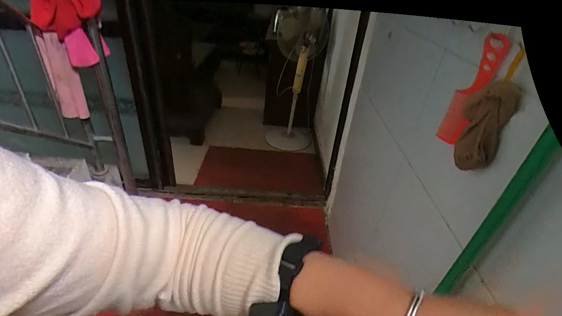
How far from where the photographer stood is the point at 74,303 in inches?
8.36

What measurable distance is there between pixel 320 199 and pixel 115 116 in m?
1.36

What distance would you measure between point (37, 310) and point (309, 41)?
2.48 metres

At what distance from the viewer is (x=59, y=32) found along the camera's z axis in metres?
1.19

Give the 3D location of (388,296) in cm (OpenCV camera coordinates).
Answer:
(7.3, 9.4, 20.0)

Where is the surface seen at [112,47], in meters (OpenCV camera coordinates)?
(-0.847, -0.558, 1.495)

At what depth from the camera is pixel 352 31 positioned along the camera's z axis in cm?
160.3

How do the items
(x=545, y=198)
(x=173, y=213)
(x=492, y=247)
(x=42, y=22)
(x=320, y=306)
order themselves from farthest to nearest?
(x=42, y=22), (x=492, y=247), (x=545, y=198), (x=173, y=213), (x=320, y=306)

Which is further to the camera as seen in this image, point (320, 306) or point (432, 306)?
point (320, 306)

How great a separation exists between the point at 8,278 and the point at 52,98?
1.48 m

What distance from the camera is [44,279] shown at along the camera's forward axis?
0.604ft

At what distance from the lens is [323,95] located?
288.7 cm

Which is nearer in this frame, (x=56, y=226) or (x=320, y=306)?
(x=56, y=226)

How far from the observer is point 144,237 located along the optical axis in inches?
9.45

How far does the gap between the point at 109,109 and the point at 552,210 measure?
1.75m

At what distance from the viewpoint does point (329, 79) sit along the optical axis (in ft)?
8.79

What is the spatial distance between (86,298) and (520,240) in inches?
22.02

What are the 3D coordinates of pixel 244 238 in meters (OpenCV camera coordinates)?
(-0.033, 0.073, 0.267)

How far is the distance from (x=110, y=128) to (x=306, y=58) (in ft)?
5.13

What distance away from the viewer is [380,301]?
0.20 meters

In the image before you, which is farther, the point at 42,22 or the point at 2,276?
the point at 42,22

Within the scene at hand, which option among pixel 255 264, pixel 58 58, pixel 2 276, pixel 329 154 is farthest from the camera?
pixel 329 154

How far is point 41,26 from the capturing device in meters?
1.13
